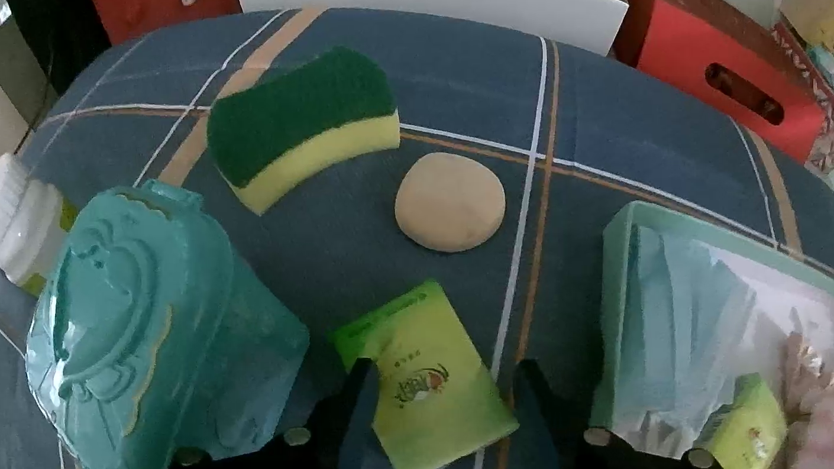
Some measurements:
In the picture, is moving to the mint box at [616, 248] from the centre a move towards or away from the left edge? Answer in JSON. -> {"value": "away from"}
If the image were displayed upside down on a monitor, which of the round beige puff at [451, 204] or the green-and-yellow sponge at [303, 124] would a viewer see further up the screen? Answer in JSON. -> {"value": "the round beige puff"}
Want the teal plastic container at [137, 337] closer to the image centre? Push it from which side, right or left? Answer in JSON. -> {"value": "left"}
